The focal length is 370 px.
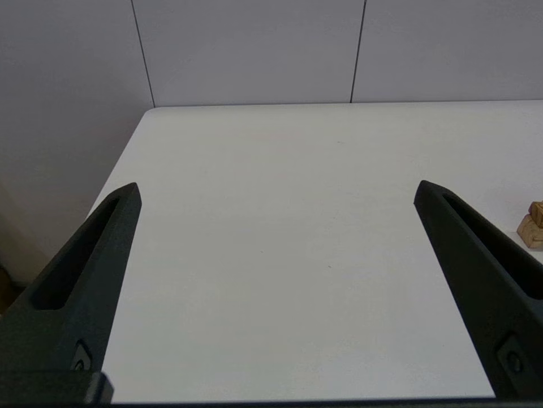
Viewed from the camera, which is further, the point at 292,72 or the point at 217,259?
the point at 292,72

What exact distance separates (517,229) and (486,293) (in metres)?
0.449

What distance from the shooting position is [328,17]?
2.048 ft

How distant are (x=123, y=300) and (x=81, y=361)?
1.097 ft

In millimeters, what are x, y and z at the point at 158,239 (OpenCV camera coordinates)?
(-141, 45, 446)

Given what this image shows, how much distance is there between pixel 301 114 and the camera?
2.295 feet

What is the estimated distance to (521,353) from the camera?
0.248 feet

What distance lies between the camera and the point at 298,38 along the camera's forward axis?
64.7 centimetres

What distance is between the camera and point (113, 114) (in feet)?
2.467

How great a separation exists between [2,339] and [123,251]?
0.040m

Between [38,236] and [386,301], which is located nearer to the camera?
[386,301]

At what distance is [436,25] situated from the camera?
638 mm

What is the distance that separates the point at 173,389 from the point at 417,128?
57.4 cm

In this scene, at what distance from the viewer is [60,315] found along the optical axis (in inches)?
2.72

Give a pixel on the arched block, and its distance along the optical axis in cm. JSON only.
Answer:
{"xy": [534, 233], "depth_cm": 42.6}

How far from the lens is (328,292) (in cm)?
38.9

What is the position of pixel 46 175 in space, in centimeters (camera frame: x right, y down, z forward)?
(-55.3, -7.0, 86.7)
